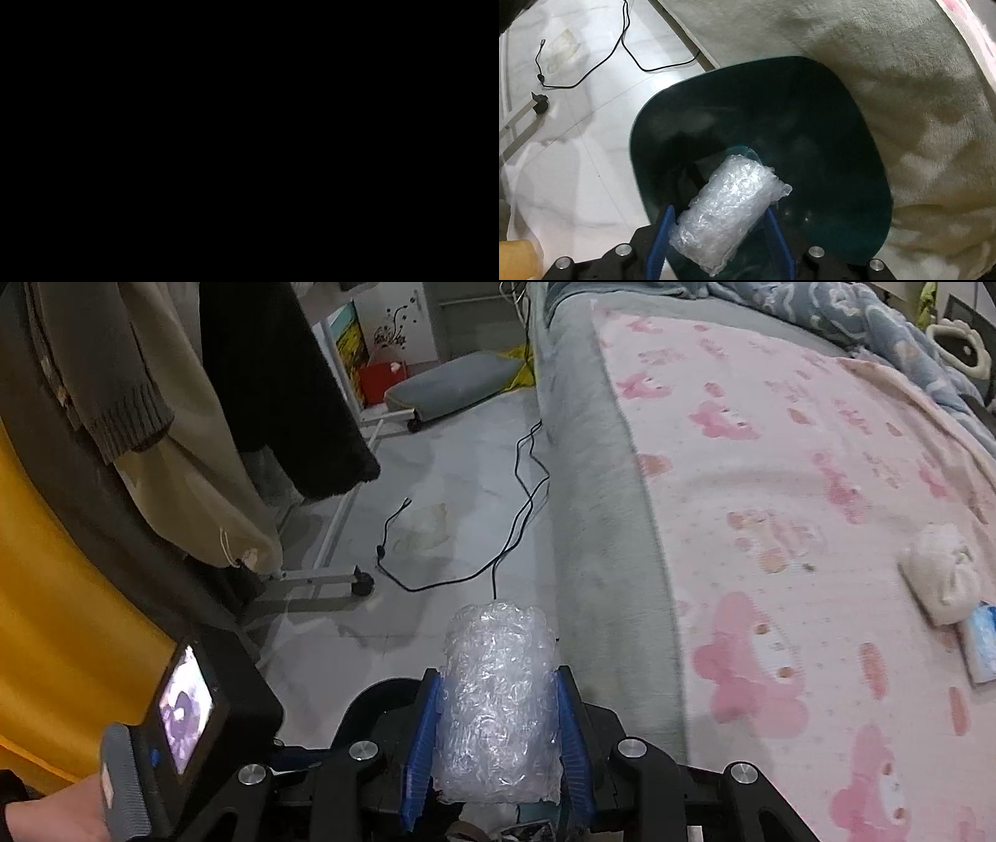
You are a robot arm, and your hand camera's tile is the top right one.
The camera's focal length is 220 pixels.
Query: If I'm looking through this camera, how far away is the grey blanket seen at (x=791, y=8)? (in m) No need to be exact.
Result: About 0.17 m
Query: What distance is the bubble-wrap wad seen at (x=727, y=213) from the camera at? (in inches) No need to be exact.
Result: About 4 in
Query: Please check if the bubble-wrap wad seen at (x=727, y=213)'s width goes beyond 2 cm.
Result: Yes
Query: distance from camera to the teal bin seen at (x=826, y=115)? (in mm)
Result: About 226 mm
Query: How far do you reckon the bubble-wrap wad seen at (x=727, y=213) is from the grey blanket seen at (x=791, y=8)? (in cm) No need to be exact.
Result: About 20 cm
